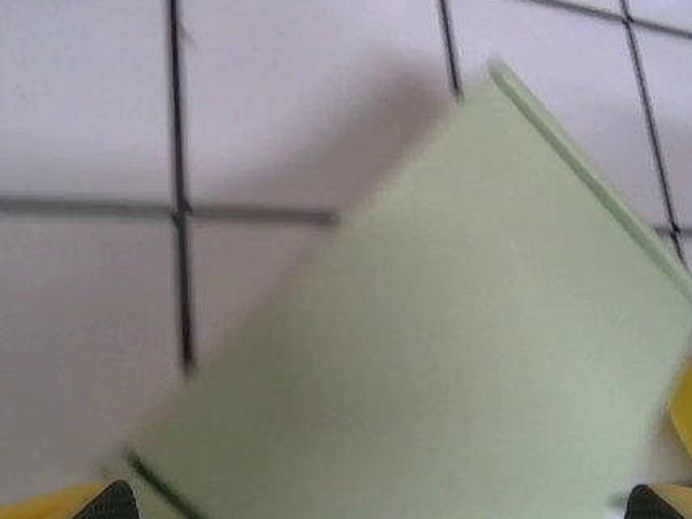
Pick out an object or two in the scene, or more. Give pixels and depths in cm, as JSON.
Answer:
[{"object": "box", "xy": [424, 406], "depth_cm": 15.1}]

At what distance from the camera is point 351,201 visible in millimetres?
204

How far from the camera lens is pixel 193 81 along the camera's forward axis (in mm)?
194

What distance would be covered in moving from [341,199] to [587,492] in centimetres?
11.0

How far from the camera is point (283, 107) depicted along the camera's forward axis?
204mm

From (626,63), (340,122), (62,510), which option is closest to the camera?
(62,510)

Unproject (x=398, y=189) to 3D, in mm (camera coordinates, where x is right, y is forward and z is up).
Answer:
(14, 164, 18)

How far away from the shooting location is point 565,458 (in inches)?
6.43

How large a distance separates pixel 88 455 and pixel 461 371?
94 mm

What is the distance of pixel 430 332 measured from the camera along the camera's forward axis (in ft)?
0.52

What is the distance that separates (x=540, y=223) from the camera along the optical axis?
7.06 inches

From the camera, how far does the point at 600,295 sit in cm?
18.2

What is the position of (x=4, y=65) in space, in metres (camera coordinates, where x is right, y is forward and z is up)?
(-0.091, 0.174, 0.051)

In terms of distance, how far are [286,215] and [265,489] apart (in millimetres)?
87

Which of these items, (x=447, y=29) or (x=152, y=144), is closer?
(x=152, y=144)

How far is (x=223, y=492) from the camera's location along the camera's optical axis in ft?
0.43

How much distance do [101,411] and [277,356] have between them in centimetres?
5.2

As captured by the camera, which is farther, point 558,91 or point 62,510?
point 558,91
